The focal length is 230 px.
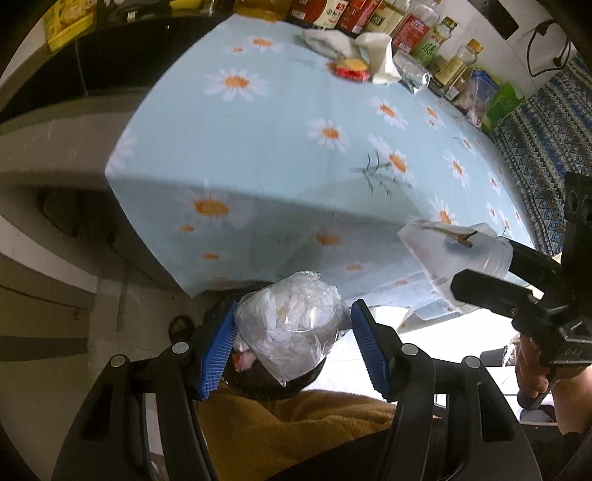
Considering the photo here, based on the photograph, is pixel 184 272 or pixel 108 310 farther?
pixel 108 310

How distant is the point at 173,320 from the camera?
79.5 centimetres

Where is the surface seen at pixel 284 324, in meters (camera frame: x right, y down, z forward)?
(-0.005, 0.032, 0.090)

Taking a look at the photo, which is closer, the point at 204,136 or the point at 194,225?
the point at 204,136

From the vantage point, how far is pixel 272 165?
14.7cm

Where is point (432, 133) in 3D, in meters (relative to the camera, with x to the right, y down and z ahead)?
(0.200, -0.169, 0.264)

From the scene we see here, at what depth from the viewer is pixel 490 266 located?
9.0 cm

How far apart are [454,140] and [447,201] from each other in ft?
0.656

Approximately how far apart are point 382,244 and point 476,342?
1.388 meters

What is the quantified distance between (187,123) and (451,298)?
20.7cm

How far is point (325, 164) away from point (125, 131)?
15.7cm

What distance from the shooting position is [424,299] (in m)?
0.566

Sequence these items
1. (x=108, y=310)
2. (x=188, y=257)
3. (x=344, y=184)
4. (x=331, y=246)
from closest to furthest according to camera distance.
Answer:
(x=344, y=184), (x=331, y=246), (x=188, y=257), (x=108, y=310)

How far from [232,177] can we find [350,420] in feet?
1.042

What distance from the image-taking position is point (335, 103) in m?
0.200

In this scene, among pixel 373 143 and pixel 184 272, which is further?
pixel 184 272

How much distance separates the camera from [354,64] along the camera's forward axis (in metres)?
0.224

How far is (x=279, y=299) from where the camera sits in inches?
3.75

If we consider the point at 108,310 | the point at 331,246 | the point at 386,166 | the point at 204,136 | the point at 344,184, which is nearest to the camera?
the point at 204,136

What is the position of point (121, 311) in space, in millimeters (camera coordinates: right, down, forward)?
(-731, 269, 721)

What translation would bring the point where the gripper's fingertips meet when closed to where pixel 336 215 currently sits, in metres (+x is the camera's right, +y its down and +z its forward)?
(0.028, -0.058, 0.029)

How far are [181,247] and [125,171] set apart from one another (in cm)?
13.2

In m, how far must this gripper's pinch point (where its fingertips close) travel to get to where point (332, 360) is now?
0.988

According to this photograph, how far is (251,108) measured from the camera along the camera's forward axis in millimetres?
160

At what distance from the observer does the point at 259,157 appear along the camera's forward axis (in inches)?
5.74

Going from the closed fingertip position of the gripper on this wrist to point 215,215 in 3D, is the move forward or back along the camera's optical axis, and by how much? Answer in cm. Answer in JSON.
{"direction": "forward", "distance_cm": 3.5}

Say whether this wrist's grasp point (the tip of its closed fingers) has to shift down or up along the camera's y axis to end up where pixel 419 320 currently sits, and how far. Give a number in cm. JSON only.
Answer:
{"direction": "down", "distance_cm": 24.8}
